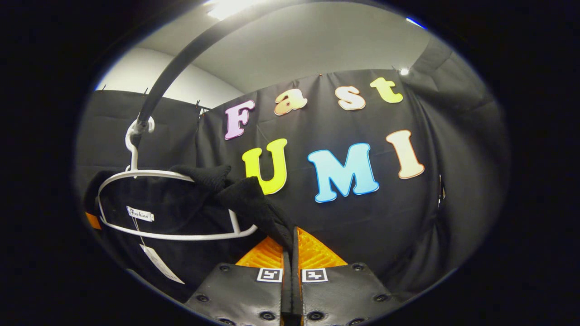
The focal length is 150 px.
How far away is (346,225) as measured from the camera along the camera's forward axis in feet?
2.15

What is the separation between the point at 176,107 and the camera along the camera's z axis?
101.8cm

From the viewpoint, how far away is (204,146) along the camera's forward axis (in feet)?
3.53

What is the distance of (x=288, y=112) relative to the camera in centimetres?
88.6

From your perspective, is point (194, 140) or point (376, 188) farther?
point (194, 140)

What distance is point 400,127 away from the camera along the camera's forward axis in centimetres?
64.9

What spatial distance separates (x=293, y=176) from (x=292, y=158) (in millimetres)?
120

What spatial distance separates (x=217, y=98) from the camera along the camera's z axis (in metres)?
1.92

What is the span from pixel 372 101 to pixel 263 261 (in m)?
0.99

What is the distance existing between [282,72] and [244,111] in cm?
192.2

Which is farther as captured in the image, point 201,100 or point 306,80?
point 201,100

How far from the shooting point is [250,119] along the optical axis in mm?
973

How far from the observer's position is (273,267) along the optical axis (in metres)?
0.07

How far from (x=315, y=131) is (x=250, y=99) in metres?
0.63

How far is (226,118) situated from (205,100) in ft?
3.68

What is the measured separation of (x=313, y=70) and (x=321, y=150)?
2.38 meters

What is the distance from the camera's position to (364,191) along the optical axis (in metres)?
0.66

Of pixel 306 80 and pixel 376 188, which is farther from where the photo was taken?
pixel 306 80

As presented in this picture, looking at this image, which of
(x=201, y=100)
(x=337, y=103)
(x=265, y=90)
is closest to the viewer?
(x=337, y=103)

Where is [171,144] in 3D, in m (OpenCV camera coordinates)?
(-1.077, -0.225, 0.963)

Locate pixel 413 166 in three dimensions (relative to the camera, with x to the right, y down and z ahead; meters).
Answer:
(0.675, 0.001, 0.592)

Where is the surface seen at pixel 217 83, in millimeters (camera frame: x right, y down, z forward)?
(-1300, -1672, 1927)

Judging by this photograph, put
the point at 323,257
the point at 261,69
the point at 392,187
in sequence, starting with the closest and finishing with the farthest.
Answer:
1. the point at 323,257
2. the point at 392,187
3. the point at 261,69
